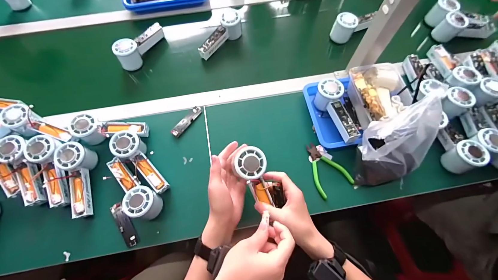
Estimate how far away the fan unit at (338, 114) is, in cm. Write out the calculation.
Opposite edges: (324, 79), (346, 143)
Real size ~ 15.5 cm
Apparent size = sqrt((346 - 324)**2 + (143 - 79)**2) = 68 px
Focal length ~ 230 px
Depth = focal length * real size / apparent size = 230 * 15.5 / 68 = 52.4 cm
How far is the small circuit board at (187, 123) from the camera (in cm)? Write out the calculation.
Opposite edges: (200, 107), (173, 135)
Real size ~ 9.5 cm
Apparent size = sqrt((200 - 173)**2 + (135 - 107)**2) = 39 px
Depth = focal length * real size / apparent size = 230 * 9.5 / 39 = 56.0 cm
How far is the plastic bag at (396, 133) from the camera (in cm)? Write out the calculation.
Opposite edges: (445, 86), (357, 184)
Real size ~ 24.8 cm
Apparent size = sqrt((445 - 357)**2 + (184 - 86)**2) = 132 px
Depth = focal length * real size / apparent size = 230 * 24.8 / 132 = 43.2 cm
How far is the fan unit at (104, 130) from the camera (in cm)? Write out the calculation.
Opposite edges: (69, 124), (148, 136)
Real size ~ 17.7 cm
Apparent size = sqrt((148 - 69)**2 + (136 - 124)**2) = 80 px
Depth = focal length * real size / apparent size = 230 * 17.7 / 80 = 50.9 cm
